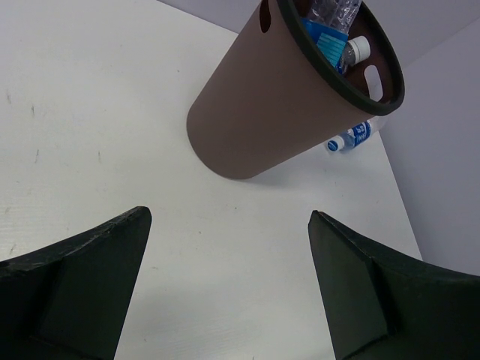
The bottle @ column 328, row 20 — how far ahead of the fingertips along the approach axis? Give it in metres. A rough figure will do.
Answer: 0.24 metres.
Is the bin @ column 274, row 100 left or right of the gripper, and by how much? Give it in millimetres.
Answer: Right by 40 millimetres.
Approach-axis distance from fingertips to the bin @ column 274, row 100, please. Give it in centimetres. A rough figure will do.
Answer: 18 centimetres.
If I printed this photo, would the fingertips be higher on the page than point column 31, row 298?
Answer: Yes.
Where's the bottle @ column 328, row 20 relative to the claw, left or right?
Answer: Right.
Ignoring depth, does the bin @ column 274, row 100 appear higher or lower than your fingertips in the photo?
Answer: Higher.
